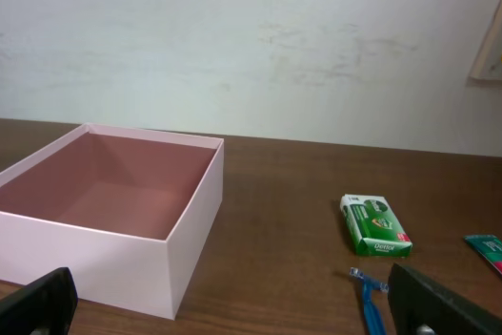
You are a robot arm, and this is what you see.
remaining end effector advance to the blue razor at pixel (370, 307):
133 mm.
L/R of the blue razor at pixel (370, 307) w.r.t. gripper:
Right.
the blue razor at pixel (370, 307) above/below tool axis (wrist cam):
Down 159 mm.
